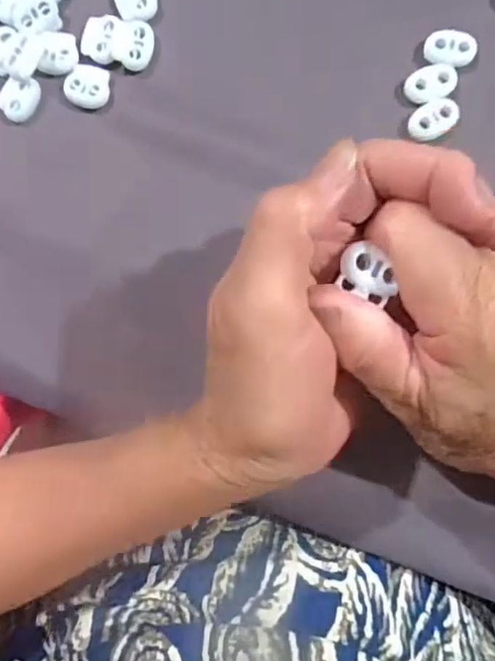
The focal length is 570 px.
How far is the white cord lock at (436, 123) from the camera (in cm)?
25.6
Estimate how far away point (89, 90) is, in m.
0.270
